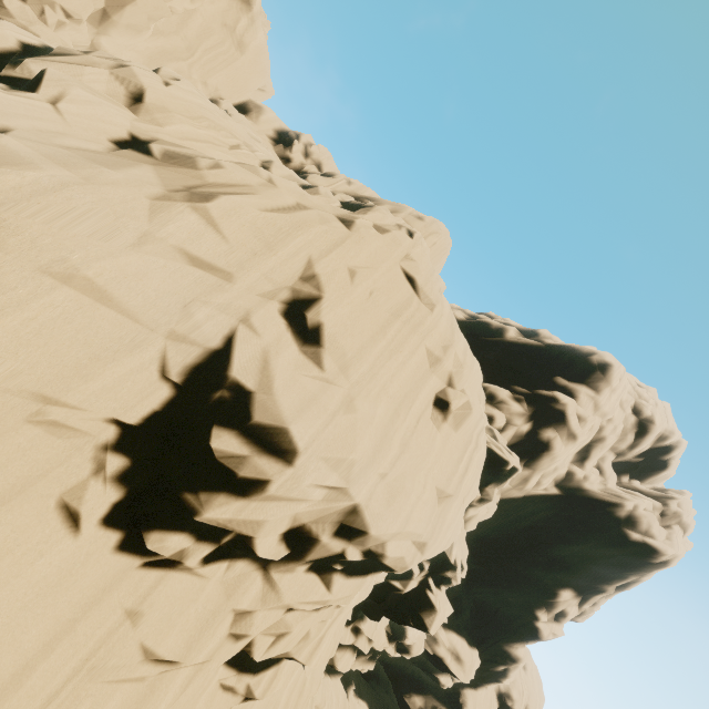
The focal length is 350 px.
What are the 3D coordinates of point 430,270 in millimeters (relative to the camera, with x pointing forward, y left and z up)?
(13859, -2967, 3270)

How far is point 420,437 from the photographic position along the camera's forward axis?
1065 cm

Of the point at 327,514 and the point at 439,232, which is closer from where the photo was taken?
the point at 327,514

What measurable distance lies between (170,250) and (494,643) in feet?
140

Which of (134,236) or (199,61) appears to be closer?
(134,236)

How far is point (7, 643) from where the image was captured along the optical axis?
5.57 metres

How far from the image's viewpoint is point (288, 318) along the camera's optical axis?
9023mm

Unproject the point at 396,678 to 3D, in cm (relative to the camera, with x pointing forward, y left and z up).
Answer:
(3612, -423, -3302)

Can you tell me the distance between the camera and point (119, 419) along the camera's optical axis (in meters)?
7.13

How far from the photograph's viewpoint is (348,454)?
8.41 m

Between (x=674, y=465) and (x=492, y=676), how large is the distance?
1059 inches

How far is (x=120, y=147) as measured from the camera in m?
8.79

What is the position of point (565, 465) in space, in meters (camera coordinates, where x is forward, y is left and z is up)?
(27.44, -16.33, -8.62)

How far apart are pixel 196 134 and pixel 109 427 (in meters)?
9.69

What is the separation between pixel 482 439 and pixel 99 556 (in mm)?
12118

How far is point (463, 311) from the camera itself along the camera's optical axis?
32.8 metres

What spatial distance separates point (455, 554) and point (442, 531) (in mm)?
8724

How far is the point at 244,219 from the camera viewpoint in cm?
760

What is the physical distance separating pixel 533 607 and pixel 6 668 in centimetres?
3850

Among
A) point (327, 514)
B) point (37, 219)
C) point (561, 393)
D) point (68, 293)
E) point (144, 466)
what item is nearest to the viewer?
point (37, 219)

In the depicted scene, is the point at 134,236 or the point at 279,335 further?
the point at 279,335

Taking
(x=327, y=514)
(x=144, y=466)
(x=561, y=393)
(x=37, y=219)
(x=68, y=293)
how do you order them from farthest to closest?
(x=561, y=393), (x=327, y=514), (x=144, y=466), (x=68, y=293), (x=37, y=219)

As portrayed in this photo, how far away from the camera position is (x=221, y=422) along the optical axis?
763cm
